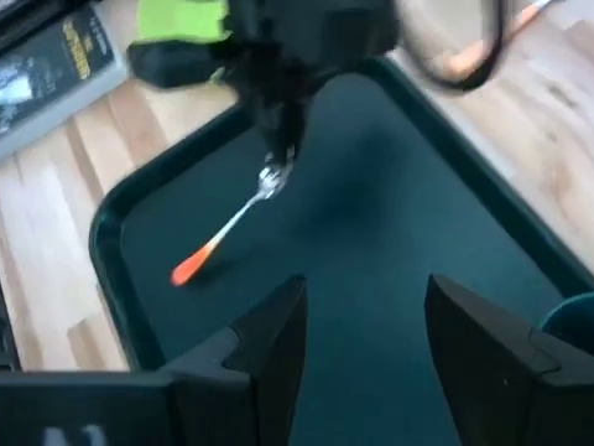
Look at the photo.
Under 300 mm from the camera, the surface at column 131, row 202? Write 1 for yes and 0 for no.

0

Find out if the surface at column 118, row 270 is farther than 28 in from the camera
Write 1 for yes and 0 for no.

0

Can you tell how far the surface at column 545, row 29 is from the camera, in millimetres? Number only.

387

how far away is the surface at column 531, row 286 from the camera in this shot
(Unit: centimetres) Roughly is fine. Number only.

31

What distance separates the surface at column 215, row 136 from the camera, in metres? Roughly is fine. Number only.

0.44

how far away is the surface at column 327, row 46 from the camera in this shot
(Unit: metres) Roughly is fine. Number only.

0.22

